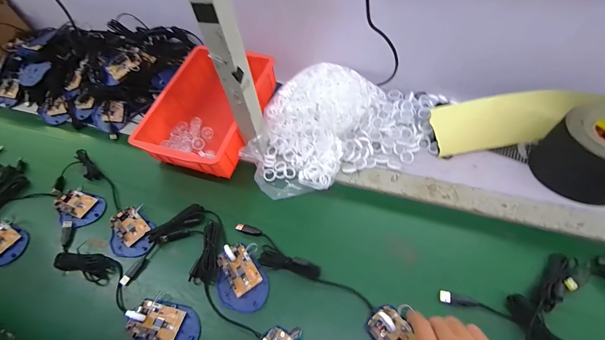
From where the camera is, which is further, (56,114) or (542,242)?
(56,114)

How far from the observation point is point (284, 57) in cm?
70.3

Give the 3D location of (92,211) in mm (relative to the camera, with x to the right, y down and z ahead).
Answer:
(-425, 83, 539)

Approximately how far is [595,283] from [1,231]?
1.039m

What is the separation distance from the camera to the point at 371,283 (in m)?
0.440

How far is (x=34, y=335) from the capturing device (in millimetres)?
417

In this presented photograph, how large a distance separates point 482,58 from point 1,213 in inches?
45.89

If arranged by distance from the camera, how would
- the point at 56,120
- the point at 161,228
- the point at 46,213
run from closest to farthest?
1. the point at 161,228
2. the point at 46,213
3. the point at 56,120

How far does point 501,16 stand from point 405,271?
61.6cm

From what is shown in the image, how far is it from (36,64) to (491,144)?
1184mm

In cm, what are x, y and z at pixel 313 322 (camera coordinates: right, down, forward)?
(1.5, 22.1, 38.5)

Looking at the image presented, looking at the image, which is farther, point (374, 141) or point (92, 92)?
point (92, 92)

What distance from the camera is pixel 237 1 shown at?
0.559 m

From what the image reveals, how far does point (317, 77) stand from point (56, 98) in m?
0.749

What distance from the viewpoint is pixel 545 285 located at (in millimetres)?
364

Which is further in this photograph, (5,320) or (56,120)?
(56,120)

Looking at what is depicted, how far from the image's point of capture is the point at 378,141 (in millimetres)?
555

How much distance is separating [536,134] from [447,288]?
361 mm

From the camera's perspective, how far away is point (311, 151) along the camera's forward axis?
541 mm

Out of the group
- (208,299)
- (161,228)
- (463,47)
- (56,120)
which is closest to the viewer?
(208,299)

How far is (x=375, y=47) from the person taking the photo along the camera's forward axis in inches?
27.36

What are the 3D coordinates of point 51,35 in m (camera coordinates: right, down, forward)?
(-0.691, -0.370, 0.732)

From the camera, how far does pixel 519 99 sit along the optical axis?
49.4 centimetres
